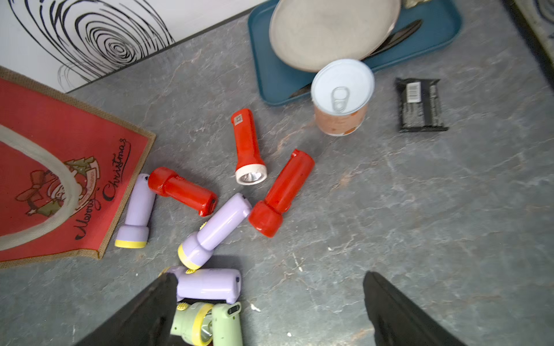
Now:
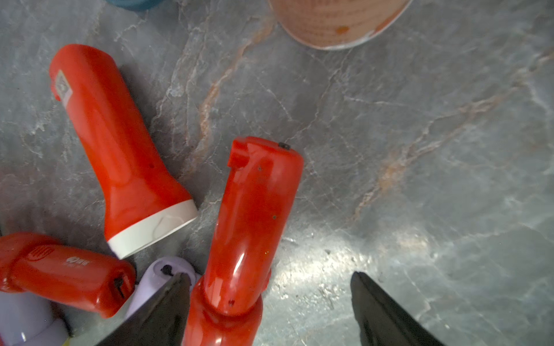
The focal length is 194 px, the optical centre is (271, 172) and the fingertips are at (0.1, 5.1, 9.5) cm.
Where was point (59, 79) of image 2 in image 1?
[238, 116]
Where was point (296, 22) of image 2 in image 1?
[321, 124]
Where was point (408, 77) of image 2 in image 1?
[353, 149]
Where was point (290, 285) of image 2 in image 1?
[294, 222]
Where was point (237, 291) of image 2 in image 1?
[280, 198]
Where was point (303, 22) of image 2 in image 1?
[323, 124]
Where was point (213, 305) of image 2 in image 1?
[269, 203]
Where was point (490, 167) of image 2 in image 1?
[376, 183]
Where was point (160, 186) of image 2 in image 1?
[258, 158]
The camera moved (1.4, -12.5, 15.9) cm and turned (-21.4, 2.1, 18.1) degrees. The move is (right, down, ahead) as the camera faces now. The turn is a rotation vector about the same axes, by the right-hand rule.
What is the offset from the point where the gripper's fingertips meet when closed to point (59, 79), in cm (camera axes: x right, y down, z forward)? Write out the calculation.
In image 1: (238, 116)
Lens distortion: small
Corrected for the turn = (238, 116) rotated by (21.4, -2.1, -18.1) degrees = (191, 42)
Shift in x = 191 - 59 = 132 px
Pixels from centre = 191 - 271 = -80 px
Depth = (focal length · move right - pixels from centre · move ahead) / shift = (194 · 1.4 - (-80) · 15.9) / 132 = (271.6 - (-1272)) / 132 = 1543.6 / 132 = 11.7 cm
Right of the camera ≈ -12.8 cm
Down from the camera ≈ -5.3 cm
Offset = (right, down, depth) - fingertips = (-12.8, -5.3, 11.7) - (0.1, 5.1, 9.5) = (-12.9, -10.4, 2.2) cm
Between the fingers? no
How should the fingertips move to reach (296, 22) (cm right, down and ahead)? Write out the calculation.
In image 1: (321, 124)
Lens distortion: small
Corrected for the turn = (321, 124) rotated by (21.4, -2.1, -18.1) degrees = (289, 21)
Shift in x = 289 - 296 = -7 px, too small to triangulate
Estimated depth ≈ 8.3 cm
Right of the camera ≈ 1.1 cm
Down from the camera ≈ -6.0 cm
Offset = (right, down, depth) - fingertips = (1.1, -6.0, 8.3) - (0.1, 5.1, 9.5) = (1.0, -11.1, -1.2) cm
Between the fingers? no
